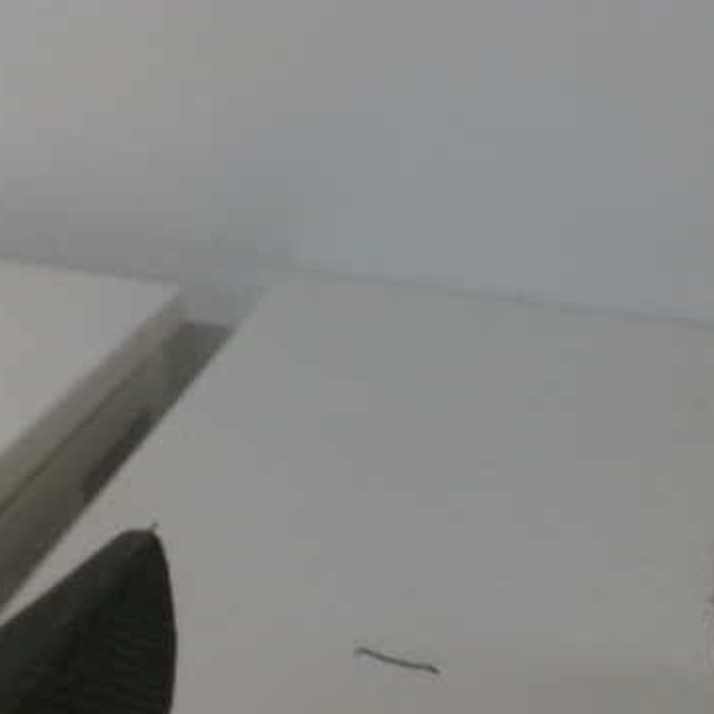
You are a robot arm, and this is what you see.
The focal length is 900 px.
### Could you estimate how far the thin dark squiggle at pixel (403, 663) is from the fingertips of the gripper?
about 24.0 centimeters

